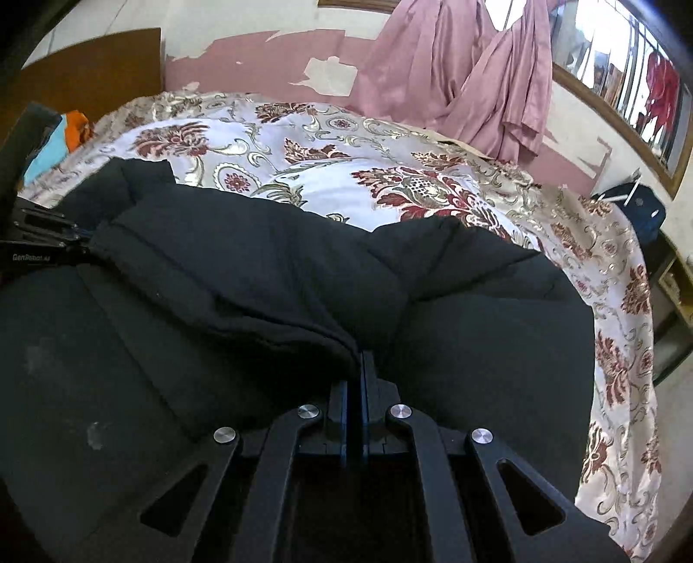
Input: Say which is nearer to the lens: the spot at pixel 489,354 or the spot at pixel 411,96. Reply in plain English.
Output: The spot at pixel 489,354 is in front.
Input: How far would I have to move to get from the spot at pixel 520,402 to the spot at pixel 289,176 in a straight line? (Unit: cm) A rough figure will do. Reply in plain English.
Output: roughly 33 cm
Input: Please estimate how far the spot at pixel 267,486 lies from the spot at pixel 489,354. (Unit: cm) A rough figure will do. Reply in plain English.
Output: About 11 cm, straight-line.
Input: Find the real distance, not the image one, between the spot at pixel 411,96 and the spot at pixel 512,404. (Unit: cm) A rough figure will do. Reply in plain English.
Output: approx 94 cm
